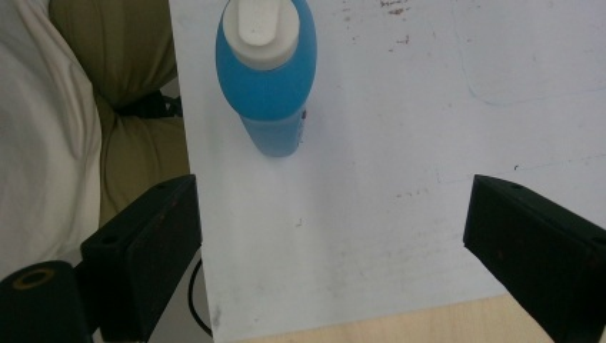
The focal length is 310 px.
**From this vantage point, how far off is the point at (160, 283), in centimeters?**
It's 7.4 cm away.

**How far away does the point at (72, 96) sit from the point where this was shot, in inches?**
Around 15.3 in.

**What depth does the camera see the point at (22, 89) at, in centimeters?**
I'd estimate 33.6 cm.

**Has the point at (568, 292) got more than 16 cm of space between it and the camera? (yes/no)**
No.

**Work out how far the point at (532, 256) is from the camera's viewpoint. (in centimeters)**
It's 7.5 cm away.

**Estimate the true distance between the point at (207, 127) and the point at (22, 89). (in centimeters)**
Approximately 21.3 cm.

